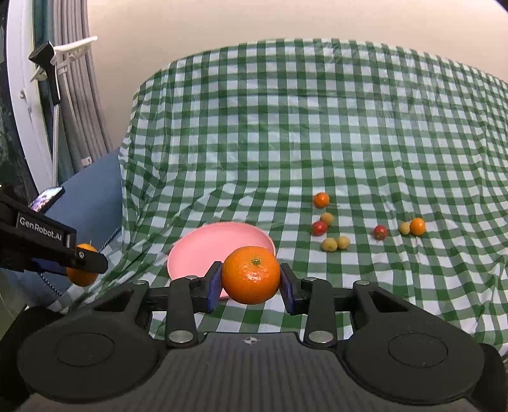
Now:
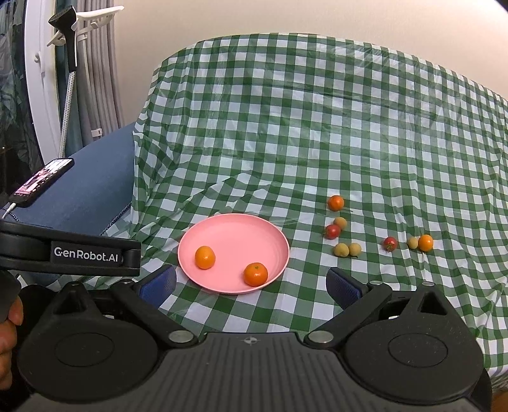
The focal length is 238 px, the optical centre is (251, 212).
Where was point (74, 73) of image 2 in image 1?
[58, 105]
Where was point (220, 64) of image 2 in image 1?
[195, 81]
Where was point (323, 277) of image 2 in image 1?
[312, 274]
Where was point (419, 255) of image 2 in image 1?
[412, 240]
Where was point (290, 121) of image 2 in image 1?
[268, 126]
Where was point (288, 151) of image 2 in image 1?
[269, 157]
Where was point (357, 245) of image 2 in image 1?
[345, 238]
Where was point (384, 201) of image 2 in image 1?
[370, 192]
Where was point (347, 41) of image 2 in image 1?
[315, 40]
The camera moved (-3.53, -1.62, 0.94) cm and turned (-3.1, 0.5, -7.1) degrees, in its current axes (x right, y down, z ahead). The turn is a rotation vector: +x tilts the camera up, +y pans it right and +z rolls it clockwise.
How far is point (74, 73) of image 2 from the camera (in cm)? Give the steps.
Same point in image 1: (58, 105)
Lens distortion: too large to triangulate
Estimated depth ≈ 54.3 cm
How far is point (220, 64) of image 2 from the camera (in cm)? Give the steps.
Same point in image 1: (195, 81)
Lens distortion: too large to triangulate
Estimated depth ≈ 63.5 cm
